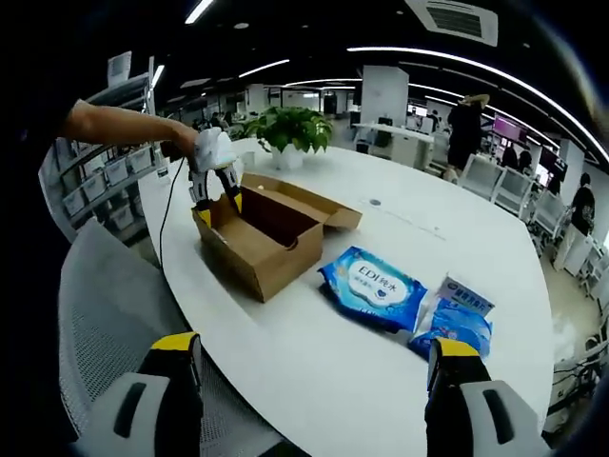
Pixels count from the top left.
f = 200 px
lens-to-pixel (439, 336) distance (mm)	228
further back: pixel (170, 293) or pixel (368, 131)	pixel (368, 131)
pixel (354, 130) observed depth (mm)	4450
shallower of pixel (411, 132) and pixel (315, 386)	pixel (315, 386)
